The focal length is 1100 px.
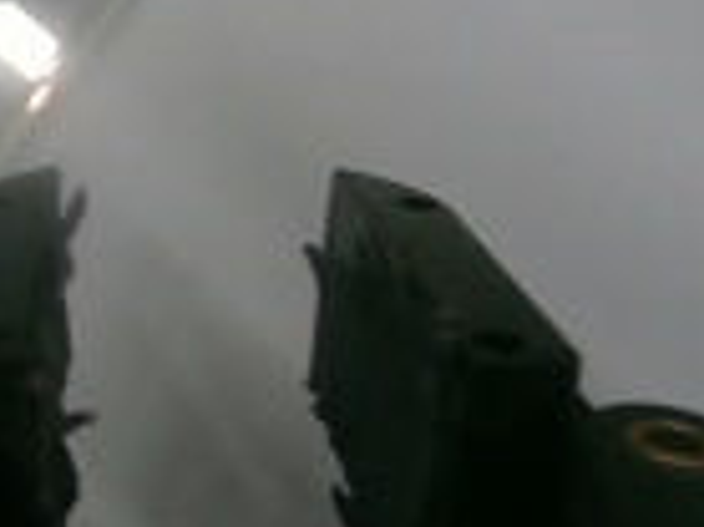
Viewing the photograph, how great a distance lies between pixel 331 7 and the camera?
0.16 meters

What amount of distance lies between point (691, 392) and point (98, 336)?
0.230 feet

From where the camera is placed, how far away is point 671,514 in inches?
2.77

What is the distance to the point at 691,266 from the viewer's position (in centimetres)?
15.0

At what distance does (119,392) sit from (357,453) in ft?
0.15

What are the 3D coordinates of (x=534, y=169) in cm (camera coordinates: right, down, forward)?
(2.3, -1.2, 15.3)

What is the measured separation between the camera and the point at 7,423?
0.235ft

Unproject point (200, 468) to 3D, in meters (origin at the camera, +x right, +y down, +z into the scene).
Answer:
(-0.018, 0.024, 0.128)

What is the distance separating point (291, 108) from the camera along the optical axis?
0.15 m

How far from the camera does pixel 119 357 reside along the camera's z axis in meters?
0.13

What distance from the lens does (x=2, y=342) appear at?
7.2 centimetres

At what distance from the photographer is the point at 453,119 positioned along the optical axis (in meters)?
0.15

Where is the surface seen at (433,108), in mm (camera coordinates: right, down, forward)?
(10, -21, 155)

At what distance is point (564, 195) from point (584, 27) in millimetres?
28

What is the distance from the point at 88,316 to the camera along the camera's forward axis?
134 millimetres
